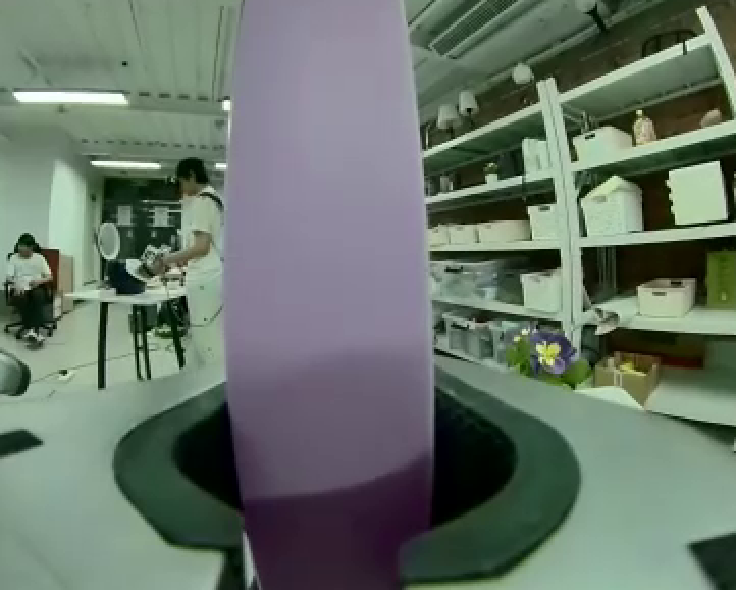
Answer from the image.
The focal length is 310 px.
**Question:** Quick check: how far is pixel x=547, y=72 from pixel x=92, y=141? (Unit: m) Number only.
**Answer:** 6.80

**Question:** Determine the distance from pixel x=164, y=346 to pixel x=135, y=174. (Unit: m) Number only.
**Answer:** 3.85

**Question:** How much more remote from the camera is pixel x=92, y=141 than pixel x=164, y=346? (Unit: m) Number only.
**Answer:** 0.59

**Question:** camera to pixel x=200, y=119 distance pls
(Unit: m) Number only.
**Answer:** 3.66

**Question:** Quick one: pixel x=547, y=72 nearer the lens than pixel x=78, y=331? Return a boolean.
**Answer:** true

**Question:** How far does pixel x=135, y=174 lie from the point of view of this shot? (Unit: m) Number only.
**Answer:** 4.67

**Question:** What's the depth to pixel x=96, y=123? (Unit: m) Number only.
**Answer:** 3.23

